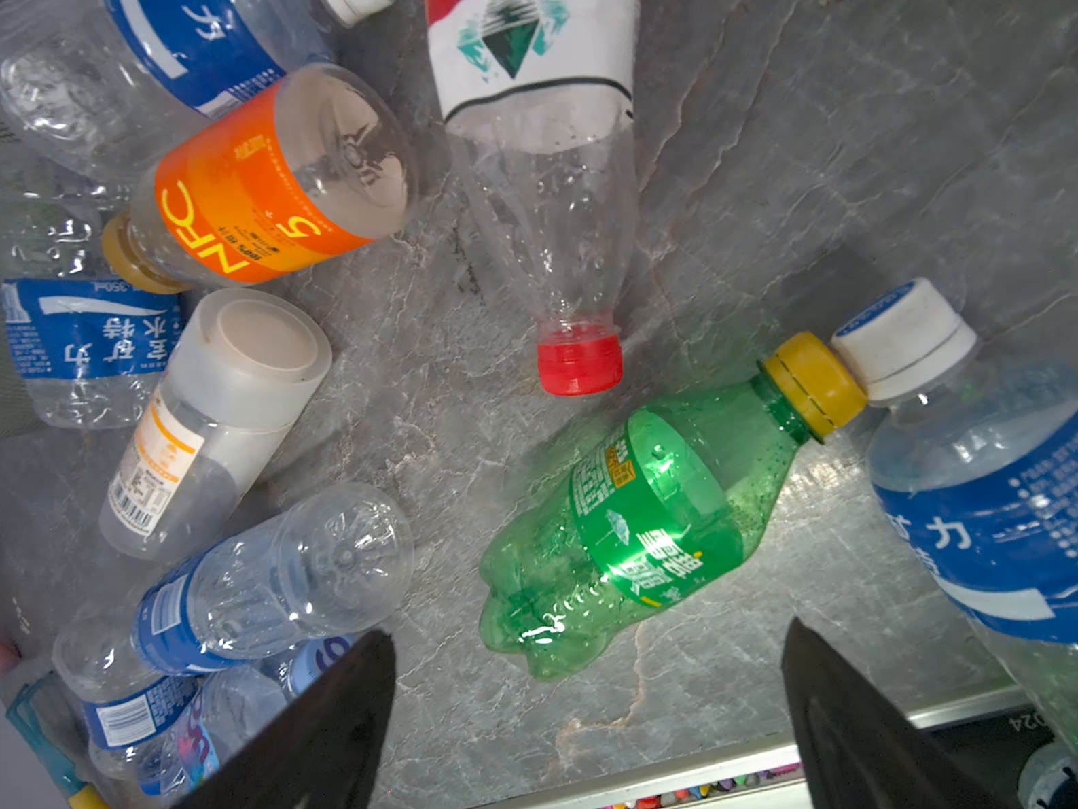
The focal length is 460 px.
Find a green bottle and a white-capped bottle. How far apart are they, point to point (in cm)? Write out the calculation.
Green bottle: at (652, 519), depth ≈ 14.3 cm
White-capped bottle: at (249, 364), depth ≈ 20.2 cm
Gap across the image ≈ 17.7 cm
Depth gap = 20.2 - 14.3 = 5.9 cm
Total distance = sqrt(gap across the image^2 + depth gap^2) = sqrt(17.7^2 + 5.9^2) = 18.7 cm
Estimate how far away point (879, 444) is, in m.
0.144
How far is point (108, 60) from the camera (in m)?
0.173
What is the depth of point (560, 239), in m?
0.142
